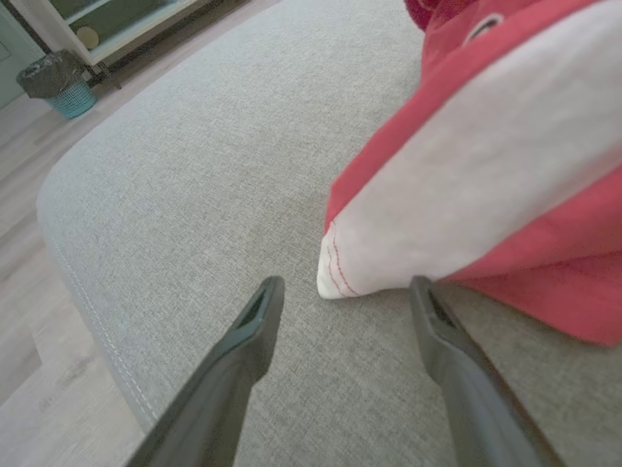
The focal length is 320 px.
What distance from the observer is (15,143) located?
6.102ft

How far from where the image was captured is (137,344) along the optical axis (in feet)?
0.625

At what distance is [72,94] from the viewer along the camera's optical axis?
1.688 metres

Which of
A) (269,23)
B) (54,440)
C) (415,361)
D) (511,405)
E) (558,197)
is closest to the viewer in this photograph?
(511,405)

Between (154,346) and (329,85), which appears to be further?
(329,85)

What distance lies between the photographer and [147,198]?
252 mm

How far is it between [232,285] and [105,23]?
2139 mm

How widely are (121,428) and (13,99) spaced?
120.03 inches

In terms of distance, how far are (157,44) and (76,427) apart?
7.225 feet

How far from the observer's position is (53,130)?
69.24 inches

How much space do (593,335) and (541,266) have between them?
25 mm

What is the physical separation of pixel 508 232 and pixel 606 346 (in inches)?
1.89

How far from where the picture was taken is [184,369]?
16.2 cm

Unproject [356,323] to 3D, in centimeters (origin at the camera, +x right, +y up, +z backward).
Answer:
(1.8, -3.7, -12.7)

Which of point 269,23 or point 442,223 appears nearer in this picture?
point 442,223

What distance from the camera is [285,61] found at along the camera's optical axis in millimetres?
294

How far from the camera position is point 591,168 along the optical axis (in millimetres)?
73

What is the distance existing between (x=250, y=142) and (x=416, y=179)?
16.0 centimetres

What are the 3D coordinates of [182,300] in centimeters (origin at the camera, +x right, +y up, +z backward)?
(-7.1, -3.7, -18.2)

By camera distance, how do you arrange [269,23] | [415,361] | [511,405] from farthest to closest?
[269,23]
[415,361]
[511,405]

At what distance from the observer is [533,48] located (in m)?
0.073

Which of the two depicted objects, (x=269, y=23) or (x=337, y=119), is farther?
(x=269, y=23)

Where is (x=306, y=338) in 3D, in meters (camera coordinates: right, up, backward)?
(-0.002, -0.045, -0.134)
